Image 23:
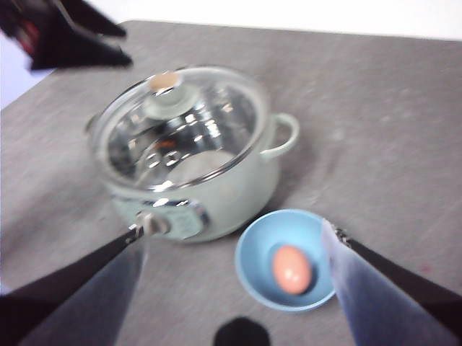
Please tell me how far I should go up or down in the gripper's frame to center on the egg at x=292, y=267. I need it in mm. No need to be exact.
Down by 162 mm
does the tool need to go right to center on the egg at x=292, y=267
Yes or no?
Yes
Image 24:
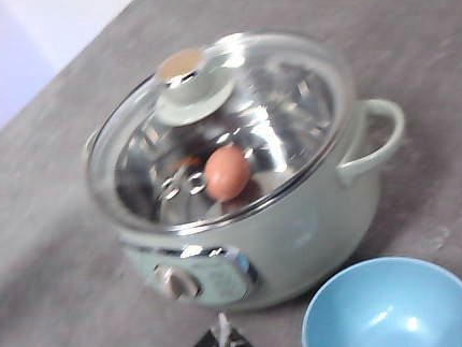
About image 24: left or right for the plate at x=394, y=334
Right
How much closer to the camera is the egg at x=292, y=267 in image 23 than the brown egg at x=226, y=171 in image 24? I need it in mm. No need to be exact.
76 mm
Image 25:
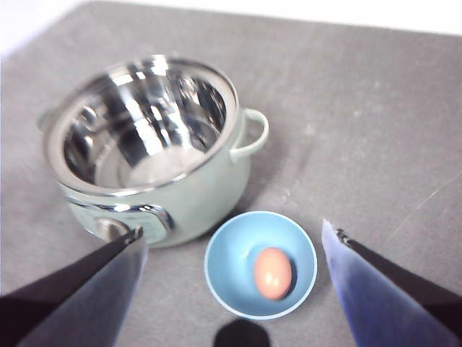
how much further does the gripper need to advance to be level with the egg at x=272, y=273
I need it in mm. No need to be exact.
176 mm
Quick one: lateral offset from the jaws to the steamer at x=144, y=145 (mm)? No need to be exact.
Left by 136 mm
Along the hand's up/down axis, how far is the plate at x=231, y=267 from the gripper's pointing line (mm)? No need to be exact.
Down by 173 mm
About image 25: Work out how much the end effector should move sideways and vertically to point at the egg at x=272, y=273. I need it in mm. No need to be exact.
Right by 40 mm, down by 158 mm
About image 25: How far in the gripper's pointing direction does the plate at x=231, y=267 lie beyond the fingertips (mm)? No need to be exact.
204 mm
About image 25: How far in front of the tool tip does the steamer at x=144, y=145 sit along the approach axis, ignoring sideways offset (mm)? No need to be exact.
353 mm
